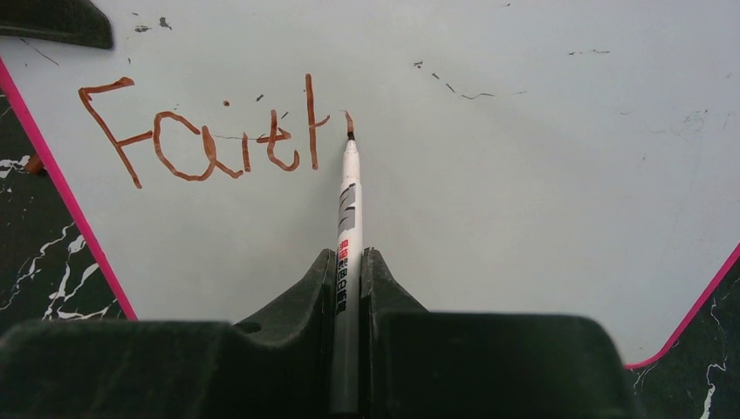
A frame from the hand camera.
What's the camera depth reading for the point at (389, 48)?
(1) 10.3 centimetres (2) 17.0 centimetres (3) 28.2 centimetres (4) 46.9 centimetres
(2)
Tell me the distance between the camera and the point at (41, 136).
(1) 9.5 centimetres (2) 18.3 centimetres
(2)
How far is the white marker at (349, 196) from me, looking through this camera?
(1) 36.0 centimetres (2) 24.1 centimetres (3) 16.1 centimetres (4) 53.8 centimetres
(3)
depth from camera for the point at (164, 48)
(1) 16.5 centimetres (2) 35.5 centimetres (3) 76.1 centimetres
(1)
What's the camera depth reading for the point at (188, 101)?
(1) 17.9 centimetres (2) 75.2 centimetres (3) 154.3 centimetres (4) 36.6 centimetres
(1)
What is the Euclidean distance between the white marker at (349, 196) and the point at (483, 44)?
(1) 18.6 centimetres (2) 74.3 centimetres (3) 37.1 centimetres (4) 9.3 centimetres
(4)
